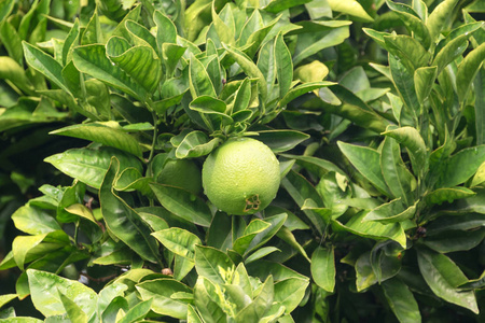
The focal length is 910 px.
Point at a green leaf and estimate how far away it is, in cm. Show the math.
Pixel: (125, 218)
Edges: (105, 177), (152, 262)
Apparent size = √((152 − 105)² + (262 − 177)²) = 97 px
Real size ≈ 8.2 cm
Distance = focal length × real size ÷ apparent size = 910 × 8.2 ÷ 97 = 76.9 cm
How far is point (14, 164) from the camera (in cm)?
91.3
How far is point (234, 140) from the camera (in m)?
0.727
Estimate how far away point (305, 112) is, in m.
0.843
